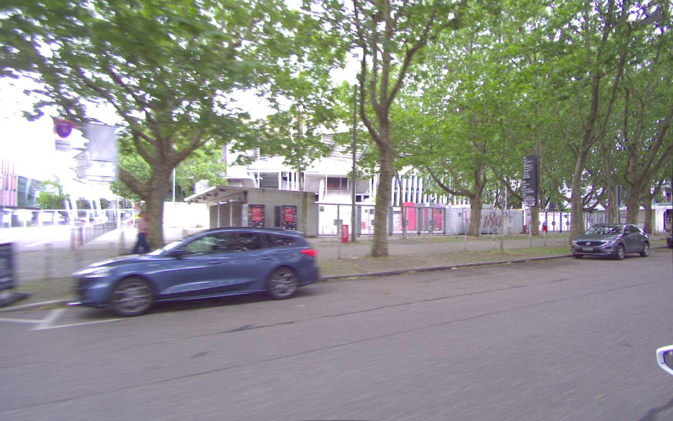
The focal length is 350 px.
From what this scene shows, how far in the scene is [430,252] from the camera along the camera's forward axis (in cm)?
1502

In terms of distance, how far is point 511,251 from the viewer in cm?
1637

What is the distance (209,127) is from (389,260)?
7158mm

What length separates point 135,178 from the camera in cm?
1523

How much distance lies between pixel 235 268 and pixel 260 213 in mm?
16358

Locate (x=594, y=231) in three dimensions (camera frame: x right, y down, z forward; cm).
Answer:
(1111, 75, 1501)

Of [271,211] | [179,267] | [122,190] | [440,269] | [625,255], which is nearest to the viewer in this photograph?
[179,267]

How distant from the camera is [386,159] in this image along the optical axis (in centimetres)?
1315

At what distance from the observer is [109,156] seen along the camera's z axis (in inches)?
310

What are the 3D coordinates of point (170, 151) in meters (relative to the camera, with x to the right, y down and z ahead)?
(-8.21, -2.87, 16.85)

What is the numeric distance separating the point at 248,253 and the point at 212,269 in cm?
74

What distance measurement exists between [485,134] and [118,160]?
1471 cm

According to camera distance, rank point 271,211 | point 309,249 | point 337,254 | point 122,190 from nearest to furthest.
point 309,249, point 337,254, point 271,211, point 122,190

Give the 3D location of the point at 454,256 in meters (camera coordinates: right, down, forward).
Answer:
(4.64, 1.70, 13.89)

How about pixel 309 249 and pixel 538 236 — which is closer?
pixel 309 249

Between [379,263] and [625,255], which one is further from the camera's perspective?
[625,255]

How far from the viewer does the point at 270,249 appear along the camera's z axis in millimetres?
7108

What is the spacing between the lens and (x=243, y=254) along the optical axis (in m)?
6.83

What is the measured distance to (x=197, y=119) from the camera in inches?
360

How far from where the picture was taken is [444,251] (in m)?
15.6

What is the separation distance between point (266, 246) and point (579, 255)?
1479cm

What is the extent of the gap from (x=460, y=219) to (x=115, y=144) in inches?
1249

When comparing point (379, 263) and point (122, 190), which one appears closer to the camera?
point (379, 263)
